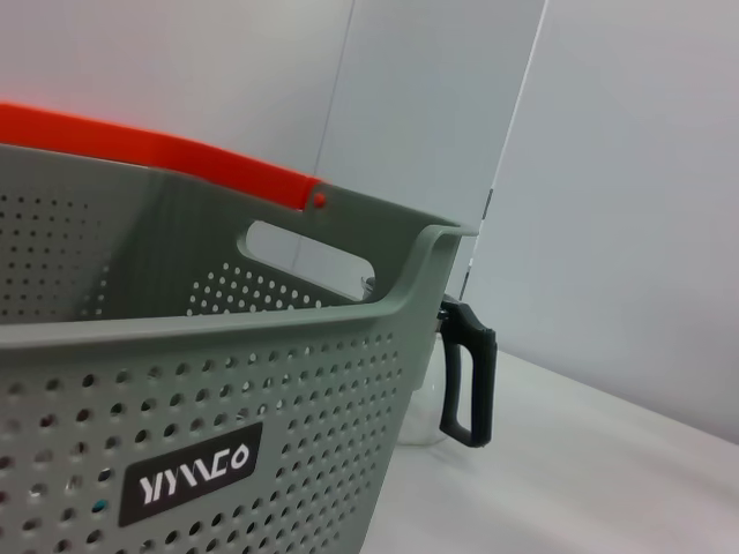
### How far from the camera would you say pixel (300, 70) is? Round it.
58 cm

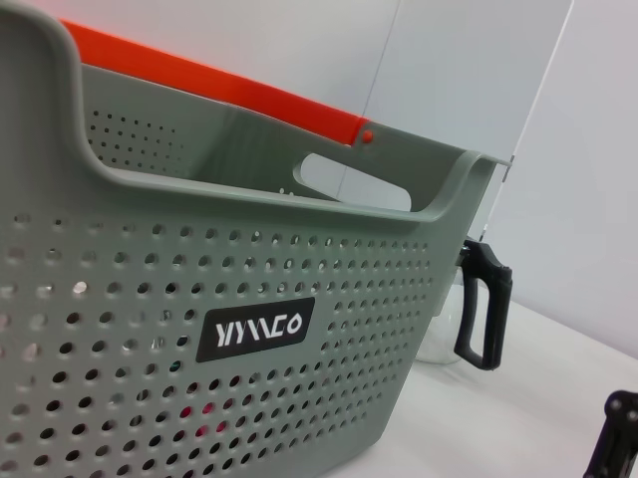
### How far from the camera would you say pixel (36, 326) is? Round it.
18 cm

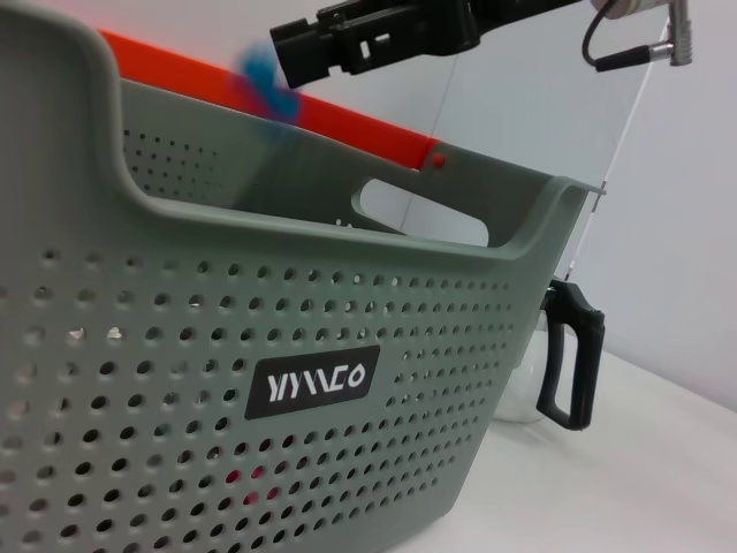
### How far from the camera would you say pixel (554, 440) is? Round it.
56 cm

